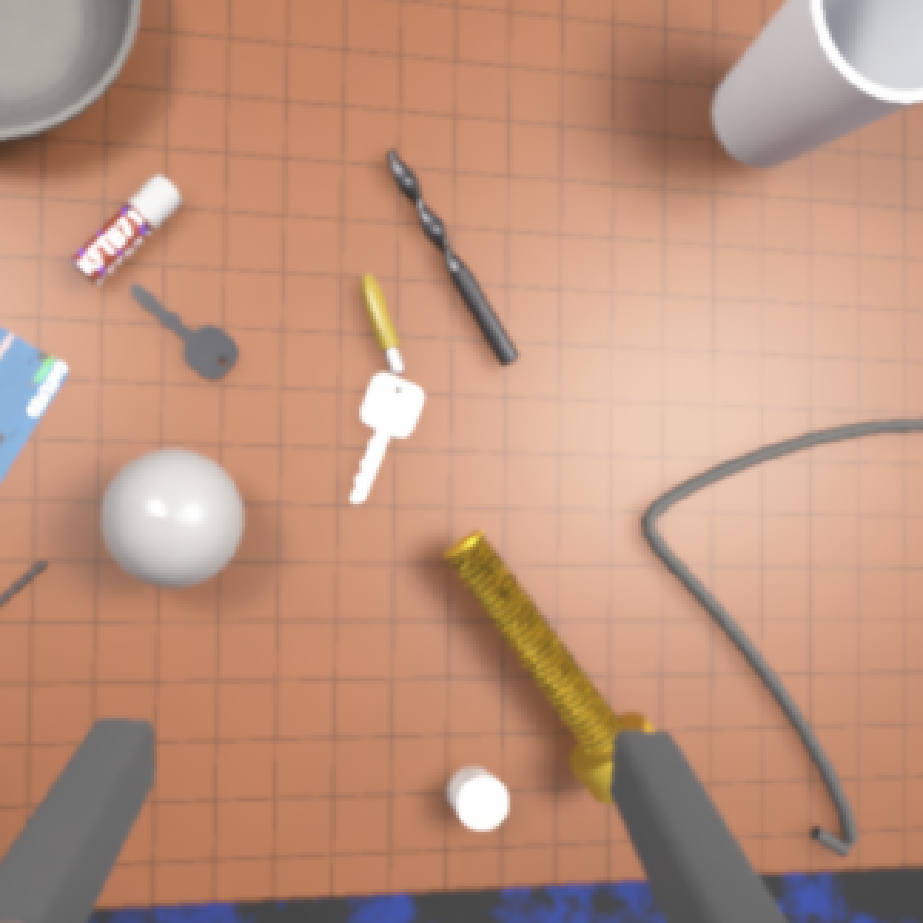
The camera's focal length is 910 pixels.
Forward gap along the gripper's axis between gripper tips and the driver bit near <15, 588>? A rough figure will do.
8 in forward.

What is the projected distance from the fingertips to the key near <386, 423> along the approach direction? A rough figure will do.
Looks like 10 in.

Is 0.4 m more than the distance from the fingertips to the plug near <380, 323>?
Yes.

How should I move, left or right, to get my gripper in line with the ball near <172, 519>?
Left, I think.

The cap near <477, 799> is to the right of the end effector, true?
Yes.

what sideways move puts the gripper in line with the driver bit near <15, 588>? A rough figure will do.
My estimate is 6 in to the left.

